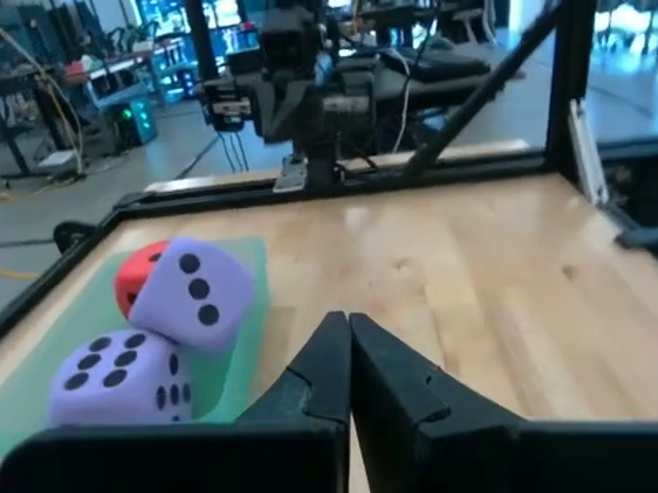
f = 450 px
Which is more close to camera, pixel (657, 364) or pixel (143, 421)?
pixel (143, 421)
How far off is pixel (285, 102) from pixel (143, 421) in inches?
12.4 inches
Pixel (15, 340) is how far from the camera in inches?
19.4 inches
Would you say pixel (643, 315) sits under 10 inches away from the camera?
no
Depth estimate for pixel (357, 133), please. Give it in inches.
18.9 inches
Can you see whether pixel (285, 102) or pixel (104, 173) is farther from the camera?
pixel (104, 173)
